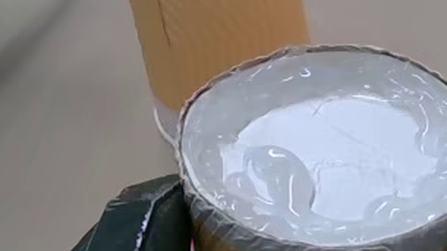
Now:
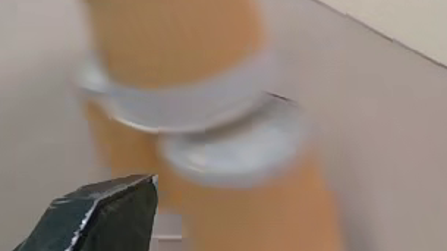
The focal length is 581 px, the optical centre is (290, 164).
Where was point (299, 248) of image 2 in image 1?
hidden
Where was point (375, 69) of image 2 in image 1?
out of view
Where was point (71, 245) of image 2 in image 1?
on the gripper
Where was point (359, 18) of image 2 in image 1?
out of view
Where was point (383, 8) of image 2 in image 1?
out of view
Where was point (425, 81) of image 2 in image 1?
out of view
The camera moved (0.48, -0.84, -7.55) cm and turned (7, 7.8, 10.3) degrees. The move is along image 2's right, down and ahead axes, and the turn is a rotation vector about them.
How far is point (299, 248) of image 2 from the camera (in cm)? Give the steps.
Match in image 1: hidden, so can't triangulate
Estimated depth ≈ 21.8 cm
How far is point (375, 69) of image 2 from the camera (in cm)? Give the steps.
Match in image 1: out of view, so can't triangulate
Estimated depth ≈ 38.6 cm
